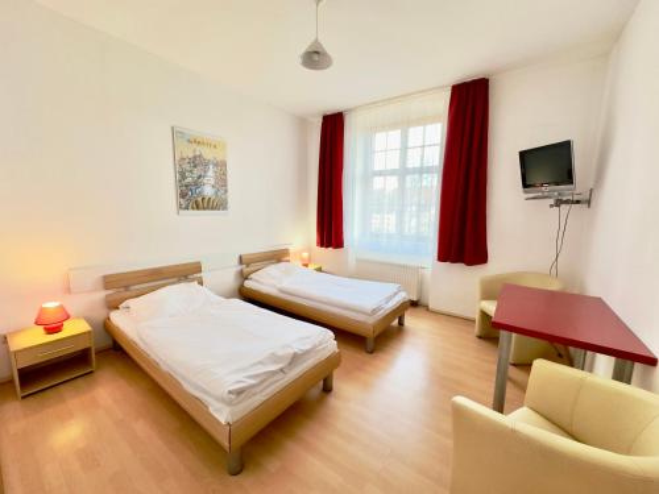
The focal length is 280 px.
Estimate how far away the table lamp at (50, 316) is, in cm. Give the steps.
Edges: (63, 304), (44, 332)
Real span ≈ 26.4 cm
Apparent span = sqrt((63 - 44)^2 + (332 - 304)^2) = 34 px
Distance = focal length * real span / apparent span = 280 * 26.4 / 34 = 217.4 cm
